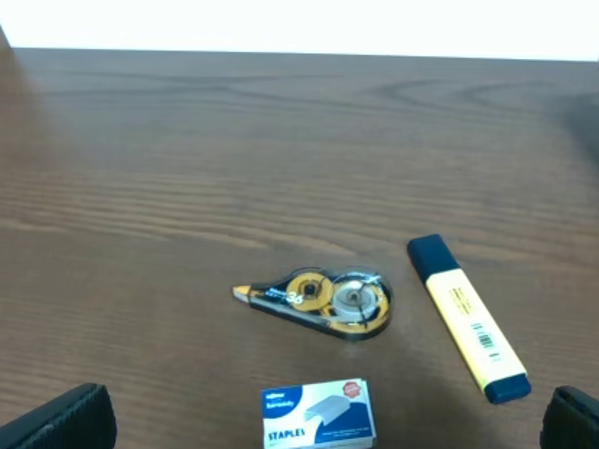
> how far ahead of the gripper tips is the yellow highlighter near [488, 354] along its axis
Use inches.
4.9 in
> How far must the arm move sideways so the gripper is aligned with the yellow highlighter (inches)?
3.4 in right
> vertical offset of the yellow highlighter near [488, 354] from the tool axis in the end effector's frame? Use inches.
3.4 in down
